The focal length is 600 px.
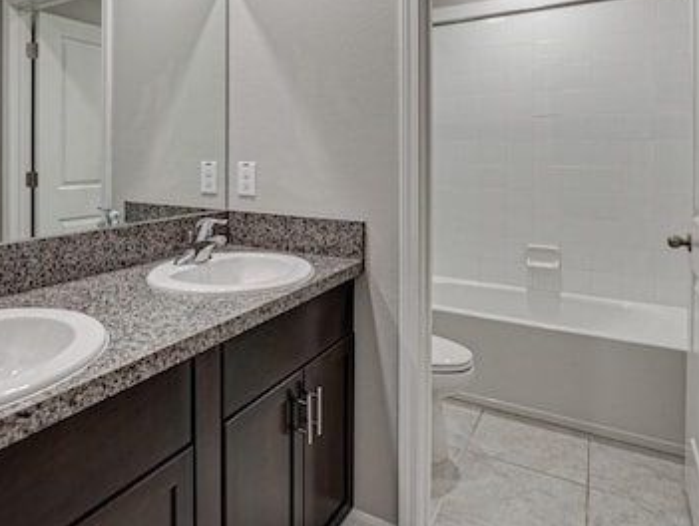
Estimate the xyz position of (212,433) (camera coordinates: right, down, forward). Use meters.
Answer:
(-0.29, 0.35, 1.27)

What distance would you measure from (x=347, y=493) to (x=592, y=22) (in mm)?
2562

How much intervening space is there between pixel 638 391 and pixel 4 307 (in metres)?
2.37

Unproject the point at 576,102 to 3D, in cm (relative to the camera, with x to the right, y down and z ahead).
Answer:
(115, -85, 327)

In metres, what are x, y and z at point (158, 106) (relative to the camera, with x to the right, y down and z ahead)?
(-0.63, -0.51, 1.85)

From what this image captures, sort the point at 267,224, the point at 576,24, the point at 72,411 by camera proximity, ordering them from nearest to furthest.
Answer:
the point at 72,411 < the point at 267,224 < the point at 576,24

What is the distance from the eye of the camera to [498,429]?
2.79 m

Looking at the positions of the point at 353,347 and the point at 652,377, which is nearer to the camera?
the point at 353,347

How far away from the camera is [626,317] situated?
3.30m

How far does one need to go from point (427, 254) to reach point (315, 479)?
2.32ft

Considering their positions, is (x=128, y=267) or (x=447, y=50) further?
(x=447, y=50)

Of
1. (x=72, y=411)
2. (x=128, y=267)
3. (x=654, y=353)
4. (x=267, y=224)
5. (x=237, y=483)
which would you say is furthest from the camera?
(x=654, y=353)

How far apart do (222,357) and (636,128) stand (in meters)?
2.67

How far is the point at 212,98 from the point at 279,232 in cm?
53

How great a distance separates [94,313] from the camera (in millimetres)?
1241

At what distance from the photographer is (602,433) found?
276cm

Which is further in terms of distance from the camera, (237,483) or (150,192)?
(150,192)

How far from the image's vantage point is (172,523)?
118 cm

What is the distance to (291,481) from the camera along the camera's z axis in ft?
5.39

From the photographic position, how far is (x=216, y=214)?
2.05 metres

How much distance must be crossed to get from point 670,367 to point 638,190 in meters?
1.00

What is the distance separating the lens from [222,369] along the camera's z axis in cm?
129

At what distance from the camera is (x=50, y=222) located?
1478 mm
